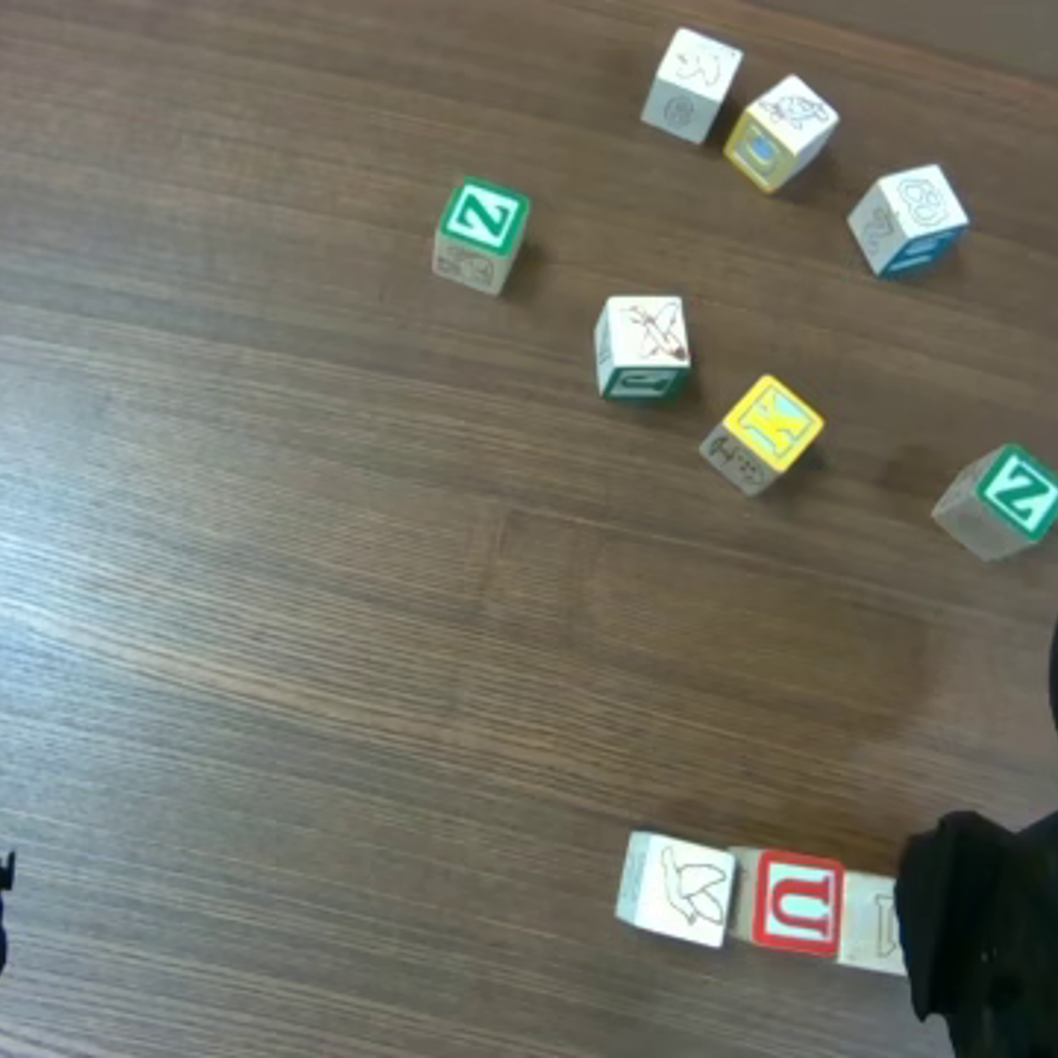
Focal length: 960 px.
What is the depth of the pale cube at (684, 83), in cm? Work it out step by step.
Real span ≈ 3.1 cm
Endpoints: (656, 72), (724, 100)
Span in the image = √((724 − 656)² + (100 − 72)²) = 74 px
Depth = focal length × real span / span in the image = 960 × 3.1 / 74 = 40.2 cm
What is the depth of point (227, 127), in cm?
41.8
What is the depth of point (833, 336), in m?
0.408
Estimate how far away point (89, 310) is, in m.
0.387
